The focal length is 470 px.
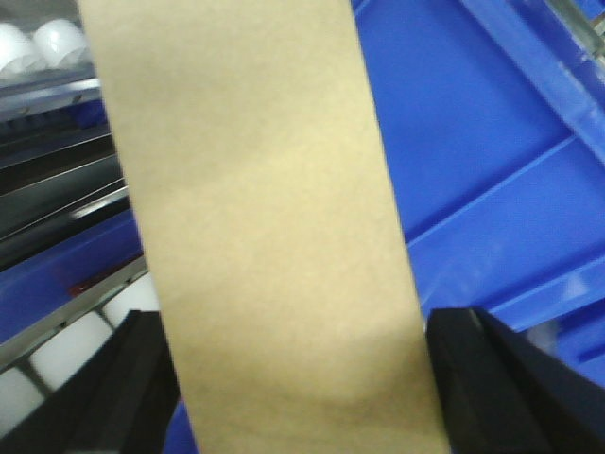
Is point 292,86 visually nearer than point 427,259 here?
Yes

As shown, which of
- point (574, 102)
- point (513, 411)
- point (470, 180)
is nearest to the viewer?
point (513, 411)

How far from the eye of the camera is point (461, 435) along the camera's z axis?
0.083 meters

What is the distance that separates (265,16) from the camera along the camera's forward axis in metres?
0.091

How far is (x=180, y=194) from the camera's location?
92 millimetres

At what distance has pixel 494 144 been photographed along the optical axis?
24.9 cm

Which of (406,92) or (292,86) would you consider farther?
(406,92)

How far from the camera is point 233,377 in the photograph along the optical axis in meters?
0.094

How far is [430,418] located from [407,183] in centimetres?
20.5

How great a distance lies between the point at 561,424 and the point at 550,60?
7.43 inches

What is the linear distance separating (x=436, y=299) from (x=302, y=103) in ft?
0.820

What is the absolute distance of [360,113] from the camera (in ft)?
0.306

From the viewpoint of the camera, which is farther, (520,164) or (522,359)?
(520,164)

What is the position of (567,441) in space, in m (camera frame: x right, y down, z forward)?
(0.037, 0.032, 0.065)

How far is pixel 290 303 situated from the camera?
0.093 m

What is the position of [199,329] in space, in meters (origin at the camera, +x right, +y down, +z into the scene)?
(-0.020, 0.023, 0.093)

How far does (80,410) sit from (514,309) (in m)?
0.274

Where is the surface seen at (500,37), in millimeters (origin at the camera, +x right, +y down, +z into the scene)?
(90, -80, 215)

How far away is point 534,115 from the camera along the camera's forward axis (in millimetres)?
233

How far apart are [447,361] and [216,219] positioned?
0.168 feet

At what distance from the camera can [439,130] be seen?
0.263m

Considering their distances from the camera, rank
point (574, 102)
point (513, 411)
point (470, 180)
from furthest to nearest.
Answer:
point (470, 180) → point (574, 102) → point (513, 411)

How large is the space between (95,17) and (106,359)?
6.3cm
